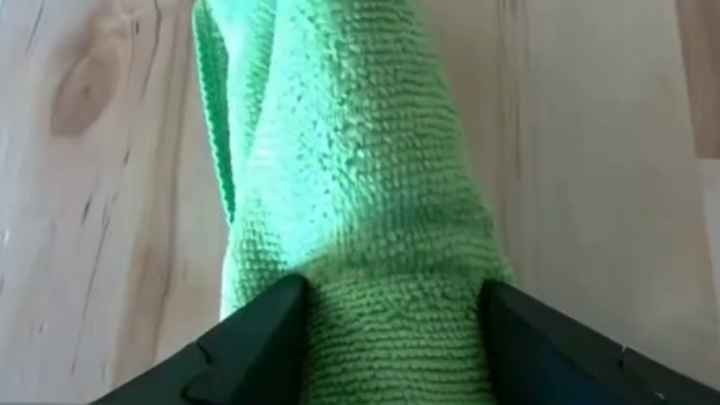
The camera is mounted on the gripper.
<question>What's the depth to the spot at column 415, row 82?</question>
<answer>10.7cm.</answer>
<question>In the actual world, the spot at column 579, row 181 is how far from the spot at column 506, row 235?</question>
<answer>2.1cm.</answer>
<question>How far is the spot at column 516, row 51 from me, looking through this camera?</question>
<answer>12.9cm.</answer>
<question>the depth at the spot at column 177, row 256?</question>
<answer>12.1cm.</answer>
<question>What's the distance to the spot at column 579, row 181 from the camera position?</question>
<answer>11.9cm.</answer>
